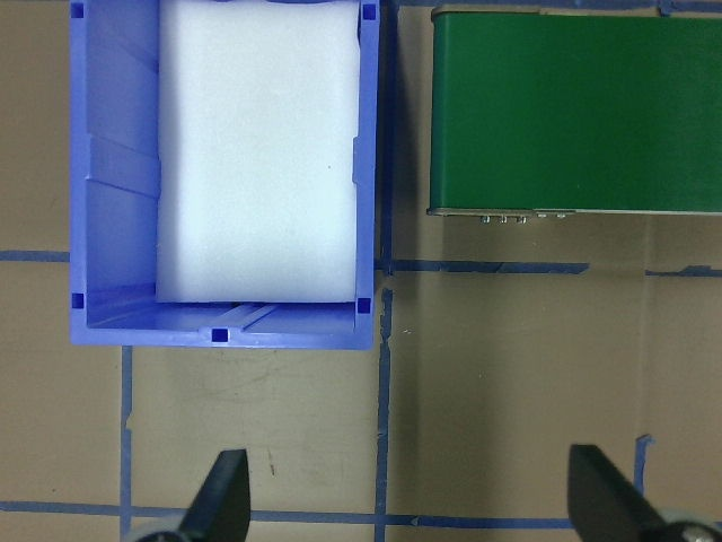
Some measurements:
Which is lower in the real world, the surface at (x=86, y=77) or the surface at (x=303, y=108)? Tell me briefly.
The surface at (x=303, y=108) is lower.

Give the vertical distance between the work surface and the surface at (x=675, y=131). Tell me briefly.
Its height is 7.0 cm.

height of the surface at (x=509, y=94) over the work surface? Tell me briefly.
It's 7.0 cm up.

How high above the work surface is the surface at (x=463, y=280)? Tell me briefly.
Its height is 0.0 cm.

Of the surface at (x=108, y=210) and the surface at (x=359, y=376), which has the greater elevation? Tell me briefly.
The surface at (x=108, y=210) is higher.

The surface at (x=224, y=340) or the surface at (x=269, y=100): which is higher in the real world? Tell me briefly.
The surface at (x=224, y=340) is higher.

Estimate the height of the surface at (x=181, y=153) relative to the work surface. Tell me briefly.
Its height is 3.2 cm.

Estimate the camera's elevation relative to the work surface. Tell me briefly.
It's 47.9 cm up.

